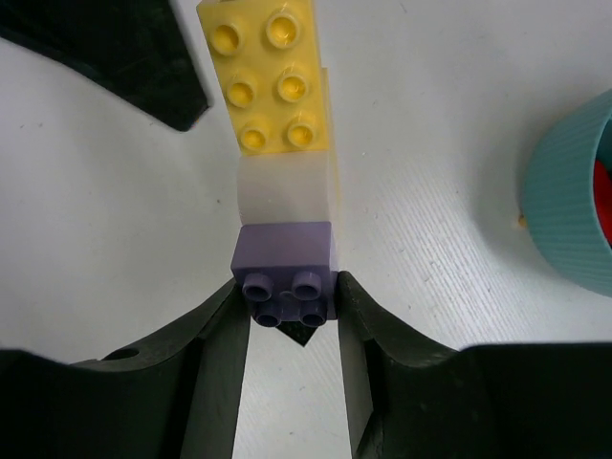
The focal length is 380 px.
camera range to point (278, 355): 30cm
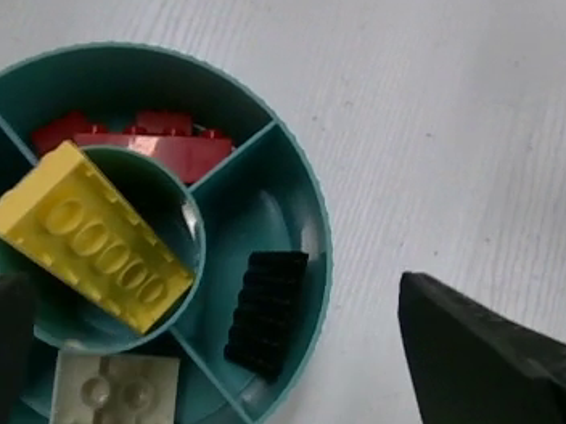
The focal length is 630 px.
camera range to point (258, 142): 22cm
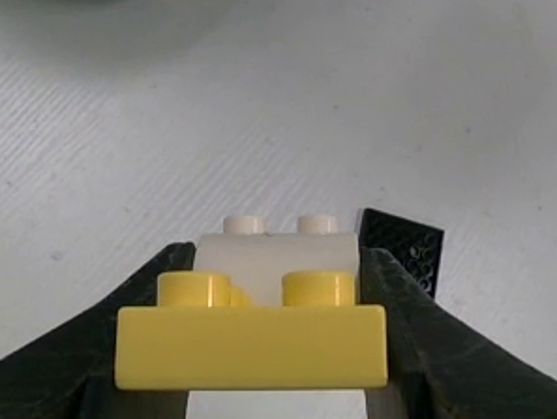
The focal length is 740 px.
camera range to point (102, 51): 36cm
